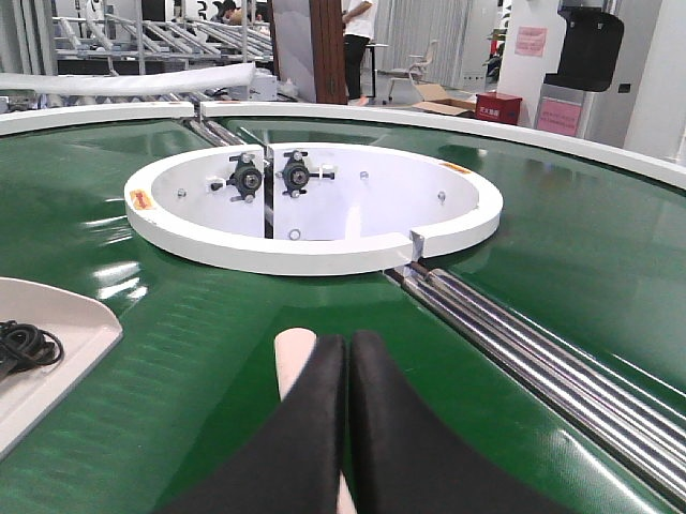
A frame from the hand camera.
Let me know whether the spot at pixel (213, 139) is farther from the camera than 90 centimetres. Yes
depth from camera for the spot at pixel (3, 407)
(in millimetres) That's 435 millimetres.
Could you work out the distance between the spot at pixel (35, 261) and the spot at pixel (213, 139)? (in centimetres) Looks like 71 centimetres.
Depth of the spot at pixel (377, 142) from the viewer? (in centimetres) Close to 142 centimetres.
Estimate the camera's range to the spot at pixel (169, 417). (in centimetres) Depth: 44 centimetres.
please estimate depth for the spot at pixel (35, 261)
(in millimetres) The spot at pixel (35, 261) sits about 671 millimetres away.
